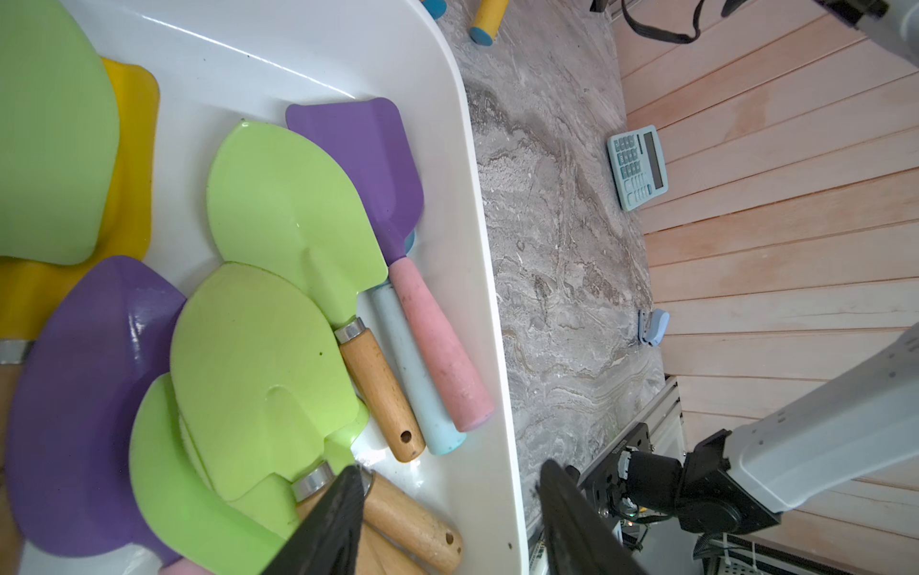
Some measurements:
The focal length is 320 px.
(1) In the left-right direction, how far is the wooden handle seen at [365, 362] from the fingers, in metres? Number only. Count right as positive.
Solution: -0.049
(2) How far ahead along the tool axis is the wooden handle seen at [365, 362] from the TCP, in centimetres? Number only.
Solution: 8.4
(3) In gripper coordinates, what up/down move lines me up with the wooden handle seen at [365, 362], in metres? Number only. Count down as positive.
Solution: 0.027
